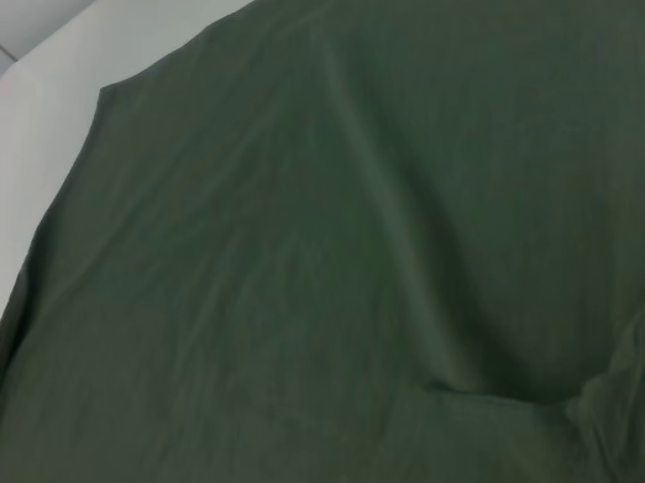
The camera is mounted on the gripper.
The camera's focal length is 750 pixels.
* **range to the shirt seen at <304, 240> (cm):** 39.1
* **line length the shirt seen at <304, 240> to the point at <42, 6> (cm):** 78.2
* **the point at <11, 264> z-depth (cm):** 64.2
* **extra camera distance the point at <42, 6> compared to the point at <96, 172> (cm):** 37.4
